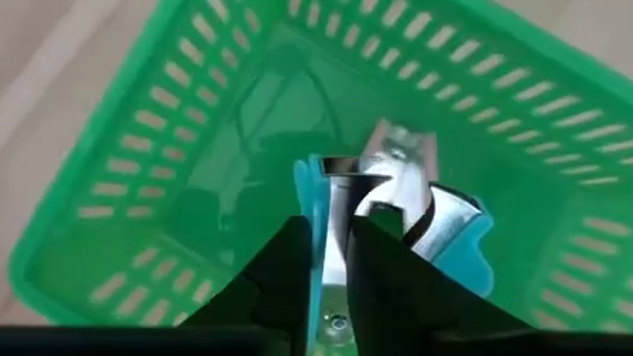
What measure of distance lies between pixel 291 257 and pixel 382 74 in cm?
9.2

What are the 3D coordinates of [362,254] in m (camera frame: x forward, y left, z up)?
(0.086, -0.008, -0.014)

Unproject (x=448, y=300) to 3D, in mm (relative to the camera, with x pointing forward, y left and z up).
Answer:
(68, -19, -18)

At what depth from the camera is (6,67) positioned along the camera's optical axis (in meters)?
0.155

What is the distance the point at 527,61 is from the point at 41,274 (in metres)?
0.134

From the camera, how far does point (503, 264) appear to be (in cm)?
16.3

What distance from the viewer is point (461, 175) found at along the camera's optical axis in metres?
0.161

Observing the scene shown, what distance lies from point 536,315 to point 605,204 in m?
0.044

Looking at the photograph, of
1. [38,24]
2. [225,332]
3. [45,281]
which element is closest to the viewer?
[225,332]

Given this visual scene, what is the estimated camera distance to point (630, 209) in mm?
154

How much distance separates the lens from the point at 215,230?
0.157m

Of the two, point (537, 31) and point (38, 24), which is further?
point (38, 24)

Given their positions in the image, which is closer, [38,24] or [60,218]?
[60,218]

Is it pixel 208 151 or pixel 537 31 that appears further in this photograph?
pixel 208 151

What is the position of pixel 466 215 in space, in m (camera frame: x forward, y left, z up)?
(0.123, -0.039, -0.010)

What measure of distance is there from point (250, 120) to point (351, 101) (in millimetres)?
36

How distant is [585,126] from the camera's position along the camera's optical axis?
0.127 meters

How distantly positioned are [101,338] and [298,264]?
46 millimetres

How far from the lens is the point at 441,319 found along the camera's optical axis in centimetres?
6.3

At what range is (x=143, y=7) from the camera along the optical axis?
0.159 meters

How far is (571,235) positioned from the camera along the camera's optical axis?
0.536 feet

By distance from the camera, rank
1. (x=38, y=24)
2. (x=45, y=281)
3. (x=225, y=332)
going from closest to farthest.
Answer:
(x=225, y=332) → (x=45, y=281) → (x=38, y=24)

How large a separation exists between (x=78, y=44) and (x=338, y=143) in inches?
3.95
